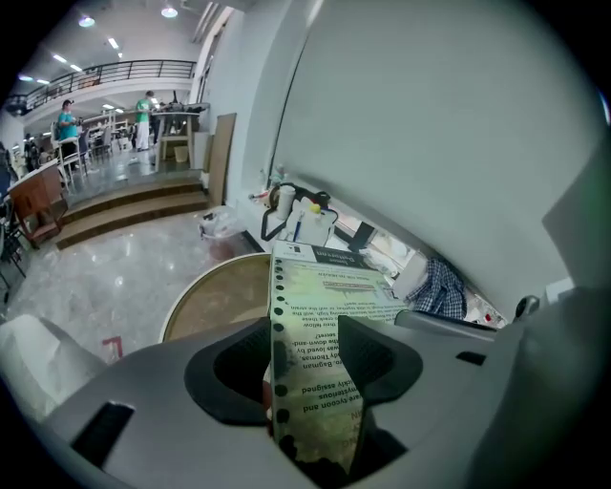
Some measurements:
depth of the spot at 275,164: 104.1 centimeters
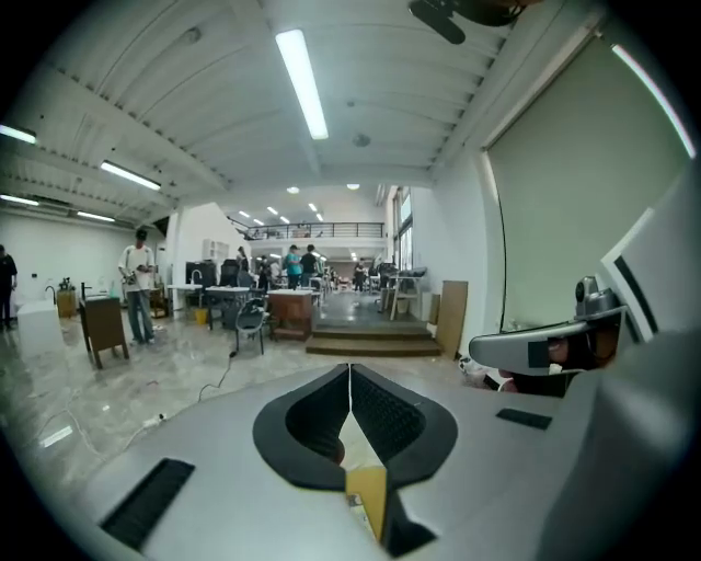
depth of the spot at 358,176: 248.5 centimeters
